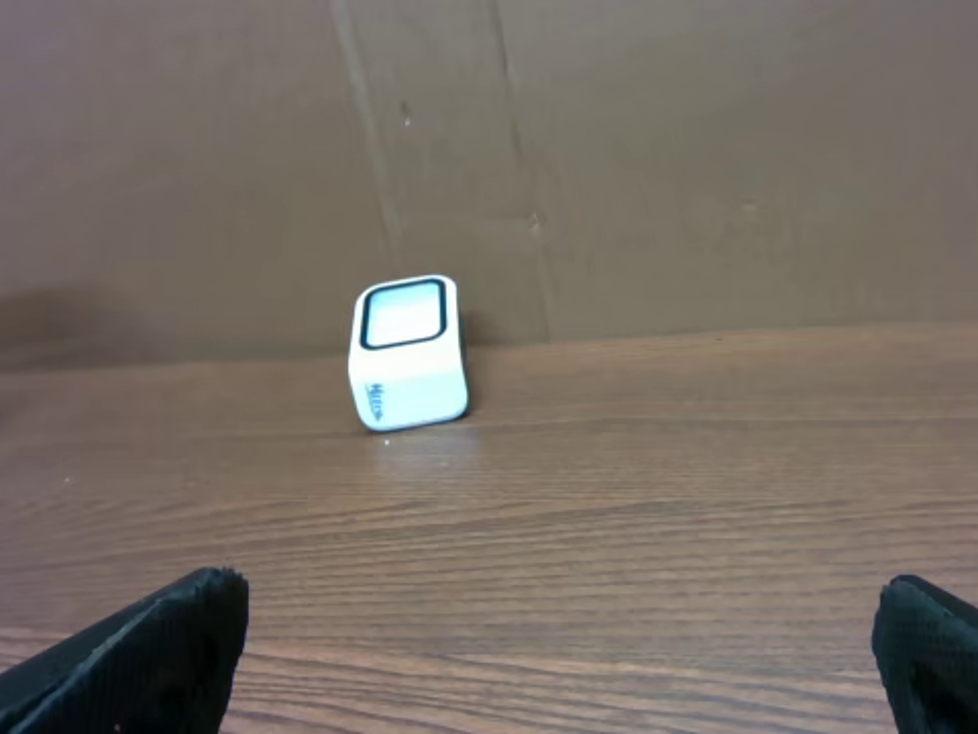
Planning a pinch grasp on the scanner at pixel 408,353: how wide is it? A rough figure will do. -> Maybe 9 cm.
